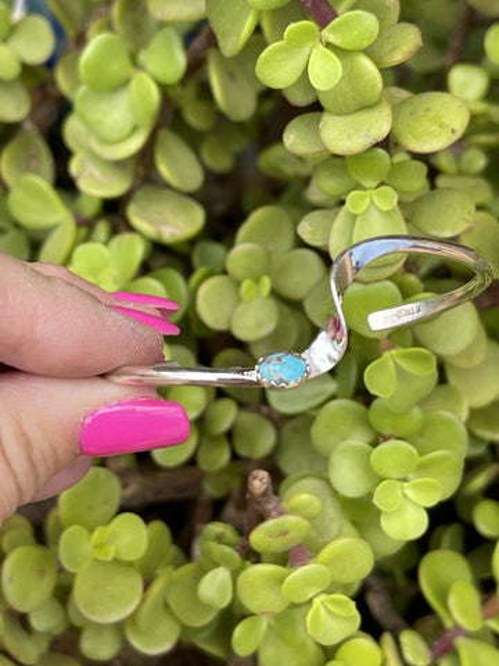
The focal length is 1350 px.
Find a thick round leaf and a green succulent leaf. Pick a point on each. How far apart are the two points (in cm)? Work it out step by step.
Thick round leaf: at (430, 121), depth ≈ 24.3 cm
Green succulent leaf: at (165, 214), depth ≈ 27.8 cm
Difference across the image ≈ 5.2 cm
Depth difference = 27.8 − 24.3 = 3.5 cm
Straight-line distance = √(difference across the image² + depth difference²) = √(5.2² + 3.5²) = 6.3 cm
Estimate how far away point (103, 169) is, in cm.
28.0
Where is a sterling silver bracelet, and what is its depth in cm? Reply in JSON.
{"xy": [336, 319], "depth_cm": 24.2}
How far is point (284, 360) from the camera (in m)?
0.243
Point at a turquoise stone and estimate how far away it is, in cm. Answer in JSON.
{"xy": [282, 369], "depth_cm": 24.2}
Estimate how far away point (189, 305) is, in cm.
27.8
